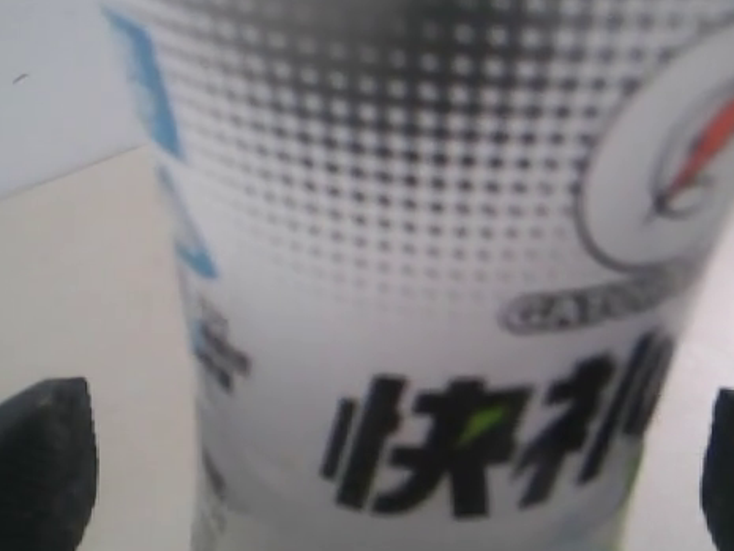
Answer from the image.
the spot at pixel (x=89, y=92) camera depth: 30.7 cm
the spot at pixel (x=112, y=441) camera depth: 19.8 cm
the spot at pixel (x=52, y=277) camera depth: 25.6 cm
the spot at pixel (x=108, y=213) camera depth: 29.0 cm
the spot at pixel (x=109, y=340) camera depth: 23.0 cm
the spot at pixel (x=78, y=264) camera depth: 26.2 cm
